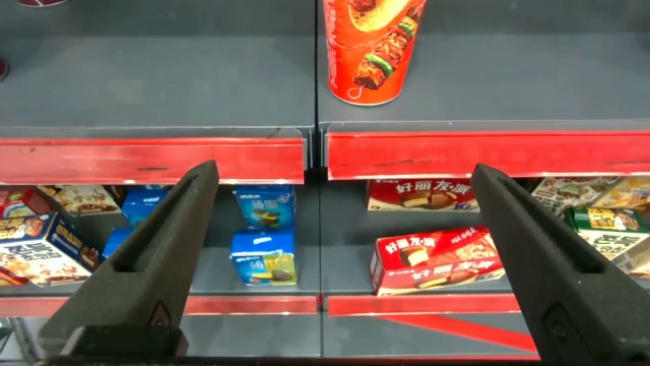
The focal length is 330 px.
**I'm trying to tell which is farther from the camera, the point at x=64, y=158 or the point at x=230, y=208.**
The point at x=230, y=208

**Estimate how far from the lens the point at x=150, y=78 is. Answer in millimeters.**
308 mm

**How far does the camera sit from the point at x=226, y=49, in millimeters?**
337 mm

**Give me the direct distance from the point at x=64, y=158 to the point at x=553, y=311. Answer in millimeters.**
330 mm

**Ranking the point at x=451, y=32 and the point at x=553, y=311 by distance from the camera, which comes out farther?**
The point at x=451, y=32

**distance from camera to the point at x=549, y=276, in millimeters?**
81 mm

